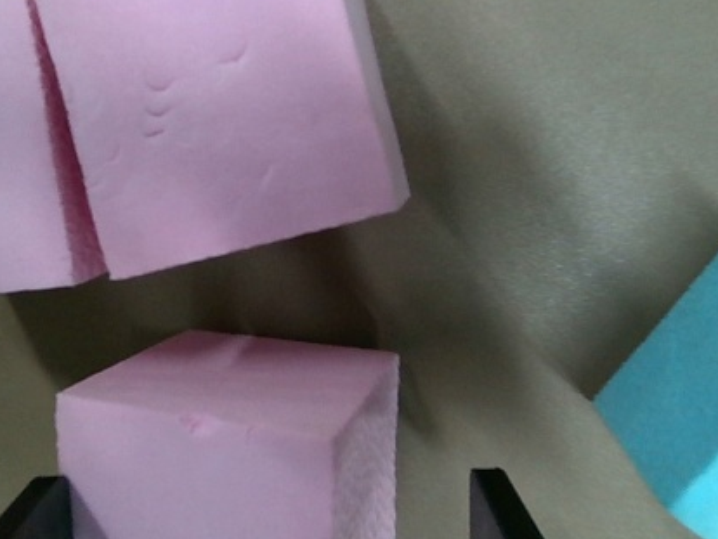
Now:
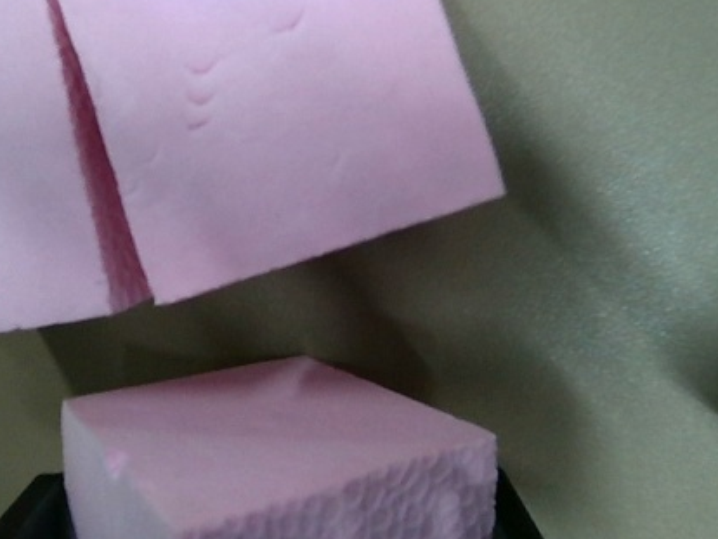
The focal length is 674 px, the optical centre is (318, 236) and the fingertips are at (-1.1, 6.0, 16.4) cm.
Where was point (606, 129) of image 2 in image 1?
[508, 147]
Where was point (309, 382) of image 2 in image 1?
[245, 353]
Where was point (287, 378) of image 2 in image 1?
[226, 350]
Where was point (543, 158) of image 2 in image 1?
[453, 168]
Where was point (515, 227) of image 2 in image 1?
[426, 225]
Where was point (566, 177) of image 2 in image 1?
[471, 185]
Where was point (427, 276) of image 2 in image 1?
[359, 257]
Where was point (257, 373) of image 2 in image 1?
[197, 340]
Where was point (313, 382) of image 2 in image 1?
[248, 353]
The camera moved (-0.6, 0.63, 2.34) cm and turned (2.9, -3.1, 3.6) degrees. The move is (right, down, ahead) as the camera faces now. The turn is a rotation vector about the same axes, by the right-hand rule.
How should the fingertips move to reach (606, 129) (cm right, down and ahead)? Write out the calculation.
In image 1: (508, 147)
Lens distortion: small
Without the rotation = (508, 147) rotated by (-2.9, 3.1, -3.6) degrees = (542, 167)
Shift in x = 542 − 606 = -64 px
Pixels from centre = 542 − 318 = 224 px
Depth = (focal length × move right − pixels from centre × move ahead) / shift = (674 × (-0.6) − 224 × 2.34) / (-64) = (-404.4 − 524.16) / (-64) = -928.56 / (-64) = 14.5 cm
Right of the camera = (x − centre x) × depth / focal length = (606 − 318) × 14.5 / 674 = 6.2 cm
Down from the camera = (y − centre y) × depth / focal length = (129 − 236) × 14.5 / 674 = -2.3 cm
From the fingertips = (right, down, depth) − fingertips = (6.2, -2.3, 14.5) − (-1.1, 6.0, 16.4) = (7.3, -8.3, -1.9) cm
Between the fingers? no
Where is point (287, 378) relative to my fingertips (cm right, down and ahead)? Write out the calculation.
In image 1: (226, 350)
Lens distortion: small, but the shift is too small to rely on once the turn is undone
Depth by eye ≈ 15.4 cm
Right of the camera = (x − centre x) × depth / focal length = (287 − 318) × 15.4 / 674 = -0.7 cm
Down from the camera = (y − centre y) × depth / focal length = (378 − 236) × 15.4 / 674 = 3.2 cm
From the fingertips = (right, down, depth) − fingertips = (-0.7, 3.2, 15.4) − (-1.1, 6.0, 16.4) = (0.4, -2.8, -1.0) cm
Between the fingers? no
